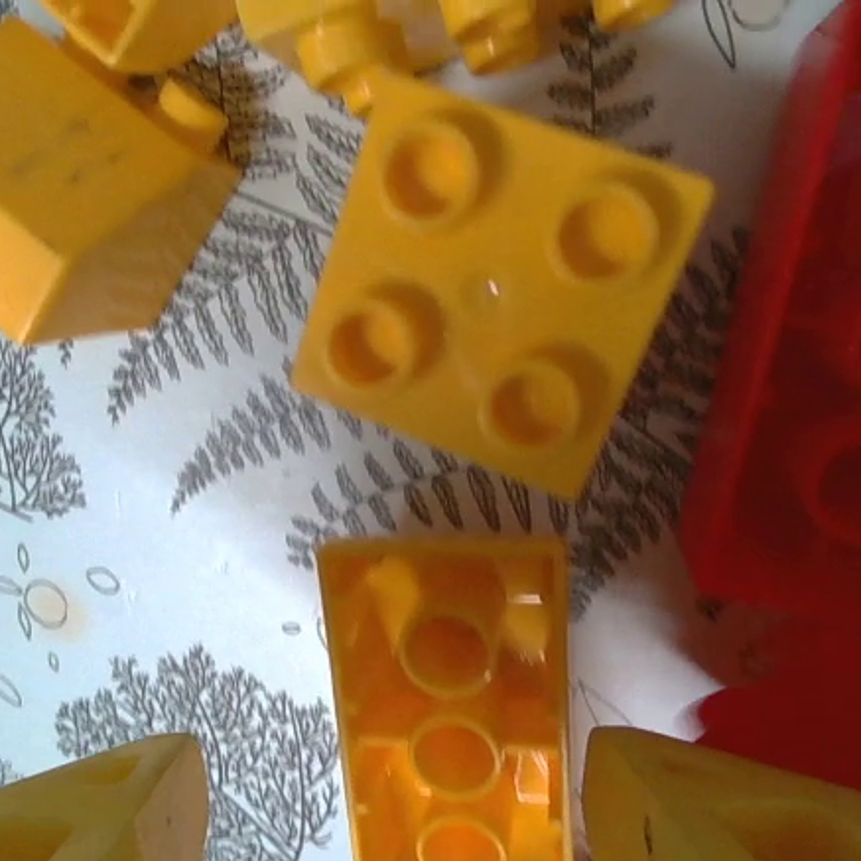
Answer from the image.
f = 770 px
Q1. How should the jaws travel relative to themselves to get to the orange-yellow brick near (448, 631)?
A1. 0.7 cm right, 1.1 cm up, 1.1 cm forward.

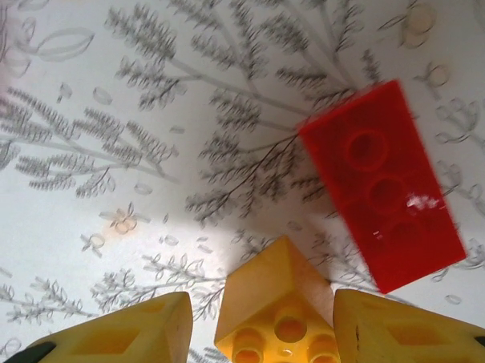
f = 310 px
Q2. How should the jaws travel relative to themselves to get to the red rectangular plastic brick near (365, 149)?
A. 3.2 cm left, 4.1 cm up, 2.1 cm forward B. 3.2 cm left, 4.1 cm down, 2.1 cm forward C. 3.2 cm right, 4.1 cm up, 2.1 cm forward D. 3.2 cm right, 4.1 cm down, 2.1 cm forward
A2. C

